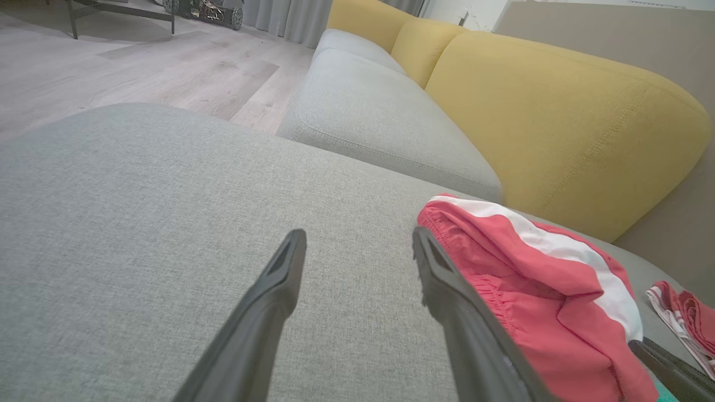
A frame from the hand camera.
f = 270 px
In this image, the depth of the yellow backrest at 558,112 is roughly 634 millimetres.
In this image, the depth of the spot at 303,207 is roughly 268 millimetres.
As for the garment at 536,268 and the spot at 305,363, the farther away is the garment at 536,268.
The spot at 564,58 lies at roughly 698 millimetres from the camera.
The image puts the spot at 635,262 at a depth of 502 millimetres.
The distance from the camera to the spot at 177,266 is 180 millimetres.
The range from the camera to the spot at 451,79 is 1213 millimetres.
